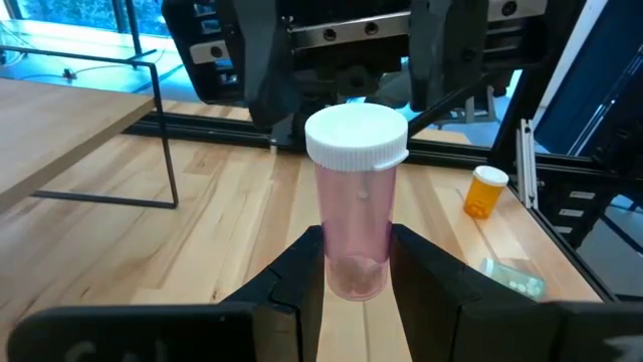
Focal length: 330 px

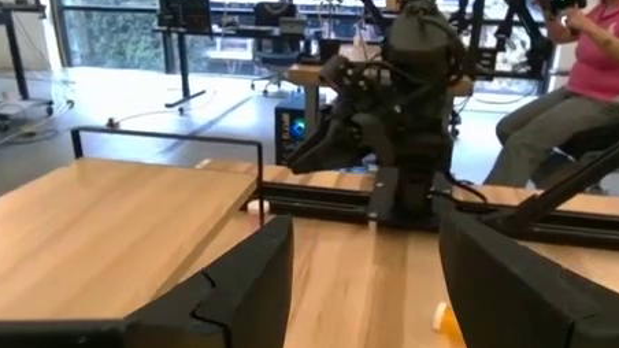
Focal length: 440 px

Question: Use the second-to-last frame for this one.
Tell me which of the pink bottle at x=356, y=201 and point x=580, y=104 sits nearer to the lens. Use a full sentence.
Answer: Between the pink bottle at x=356, y=201 and point x=580, y=104, the one more in the foreground is the pink bottle at x=356, y=201.

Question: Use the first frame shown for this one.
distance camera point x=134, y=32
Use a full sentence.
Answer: Measured from the camera, point x=134, y=32 is 3721 mm away.

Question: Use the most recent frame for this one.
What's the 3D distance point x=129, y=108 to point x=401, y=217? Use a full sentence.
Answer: From point x=129, y=108 to point x=401, y=217 it is 3742 mm.

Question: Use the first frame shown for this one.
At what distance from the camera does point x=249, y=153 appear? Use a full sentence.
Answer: The camera depth at point x=249, y=153 is 565 mm.

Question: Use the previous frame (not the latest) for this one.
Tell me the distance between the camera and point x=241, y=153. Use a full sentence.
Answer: Seen from the camera, point x=241, y=153 lies at a depth of 562 mm.

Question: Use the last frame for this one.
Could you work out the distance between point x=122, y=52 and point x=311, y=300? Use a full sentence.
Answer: The segment joining point x=122, y=52 and point x=311, y=300 has a length of 4756 mm.

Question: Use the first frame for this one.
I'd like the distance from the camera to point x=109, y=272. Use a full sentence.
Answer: Measured from the camera, point x=109, y=272 is 325 mm away.

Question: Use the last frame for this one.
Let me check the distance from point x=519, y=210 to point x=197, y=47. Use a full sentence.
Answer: Measured in 3D, the distance from point x=519, y=210 to point x=197, y=47 is 4178 mm.

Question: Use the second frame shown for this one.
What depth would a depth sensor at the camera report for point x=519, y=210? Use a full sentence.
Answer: Point x=519, y=210 is at a depth of 604 mm.

